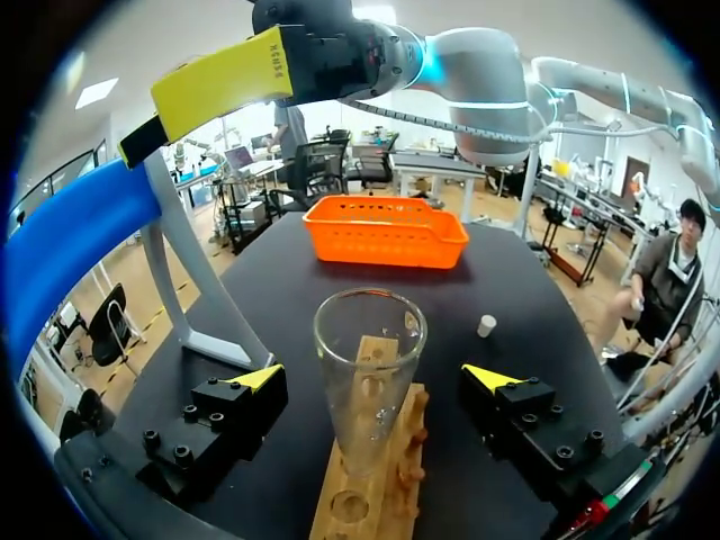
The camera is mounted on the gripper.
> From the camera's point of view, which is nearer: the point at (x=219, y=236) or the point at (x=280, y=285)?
The point at (x=280, y=285) is in front.
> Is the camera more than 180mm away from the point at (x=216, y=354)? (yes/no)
yes
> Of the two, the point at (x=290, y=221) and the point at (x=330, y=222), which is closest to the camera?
That would be the point at (x=330, y=222).
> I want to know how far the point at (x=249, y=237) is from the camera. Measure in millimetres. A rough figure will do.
About 2190mm.
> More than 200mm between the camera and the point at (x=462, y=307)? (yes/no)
yes
